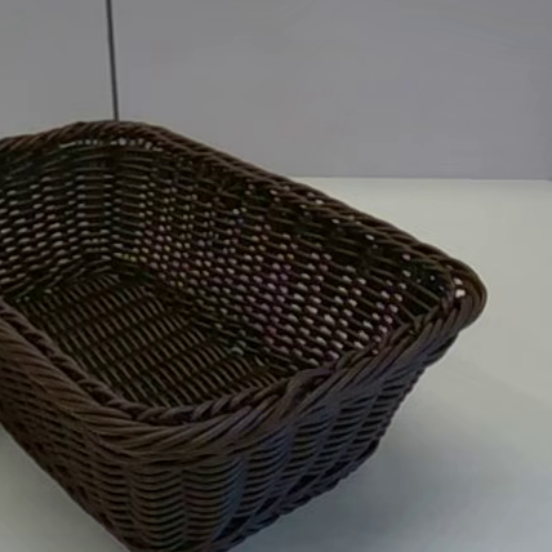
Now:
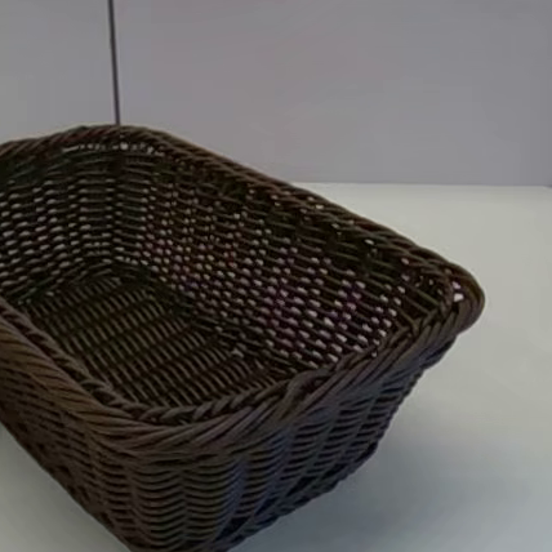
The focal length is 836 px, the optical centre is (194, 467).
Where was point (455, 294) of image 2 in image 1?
[457, 290]
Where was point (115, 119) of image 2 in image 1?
[113, 114]
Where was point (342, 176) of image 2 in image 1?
[342, 170]
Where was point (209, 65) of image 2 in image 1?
[207, 59]
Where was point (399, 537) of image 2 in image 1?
[400, 535]
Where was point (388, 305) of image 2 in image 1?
[389, 301]
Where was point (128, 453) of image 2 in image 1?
[126, 453]
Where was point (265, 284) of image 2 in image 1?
[264, 280]
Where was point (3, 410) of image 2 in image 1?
[1, 409]
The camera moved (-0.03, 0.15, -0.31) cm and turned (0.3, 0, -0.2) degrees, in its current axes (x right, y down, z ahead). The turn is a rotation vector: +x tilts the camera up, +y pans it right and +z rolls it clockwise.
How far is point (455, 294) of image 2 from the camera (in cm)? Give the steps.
In image 1: (457, 290)
Lens distortion: small
Without the rotation = (457, 290) rotated by (-0.3, 0, 0.2) degrees = (457, 295)
Shift in x = 457 − 455 = 2 px, too small to triangulate
Depth by eye ≈ 35.8 cm
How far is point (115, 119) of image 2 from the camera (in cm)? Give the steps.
In image 1: (113, 114)
Lens distortion: small
Without the rotation = (113, 114) rotated by (-0.3, 0, 0.2) degrees = (114, 119)
Shift in x = 114 − 115 = -1 px, too small to triangulate
Depth by eye ≈ 67.3 cm
